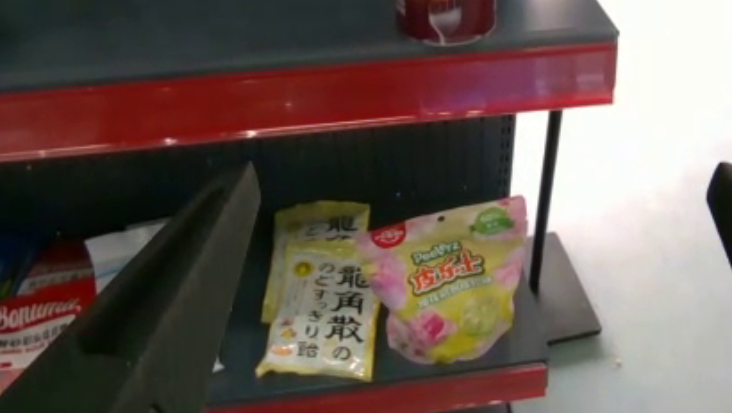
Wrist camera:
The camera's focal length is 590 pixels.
The spot at pixel (297, 29) is at a depth of 397 millimetres.
Judging by eye, the spot at pixel (727, 38) is 1851 millimetres from the camera.
Looking through the camera, the spot at pixel (454, 109) is about 376 millimetres away.
The range from the camera to the spot at pixel (641, 190) is 1468 millimetres.
The distance between the lens and the spot at pixel (20, 252) is 852 millimetres.
Relative to the camera, the spot at pixel (654, 72) sits at a depth of 1762 millimetres.
The estimated depth of the spot at pixel (427, 322) from the camera is 631 millimetres.
